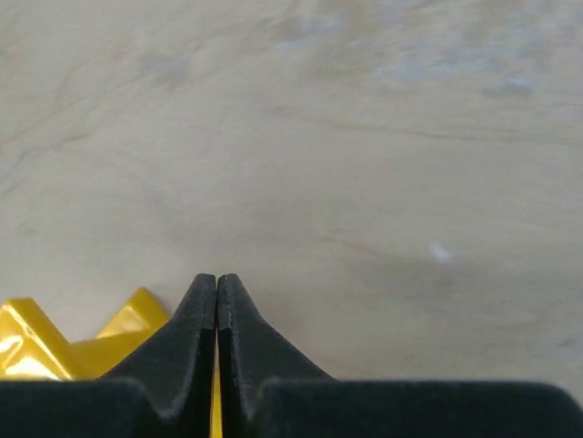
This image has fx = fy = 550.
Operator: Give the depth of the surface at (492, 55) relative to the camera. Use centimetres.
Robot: Roughly 21.5 cm from the viewpoint.
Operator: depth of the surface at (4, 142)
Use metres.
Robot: It's about 0.238 m away.
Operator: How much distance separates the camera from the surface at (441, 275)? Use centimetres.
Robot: Maybe 20.6 cm.
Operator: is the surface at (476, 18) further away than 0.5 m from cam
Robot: no
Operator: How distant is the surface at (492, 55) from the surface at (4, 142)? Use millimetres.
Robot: Looks like 210 mm.
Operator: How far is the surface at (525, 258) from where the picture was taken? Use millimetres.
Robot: The camera is 204 mm from the surface at (525, 258).
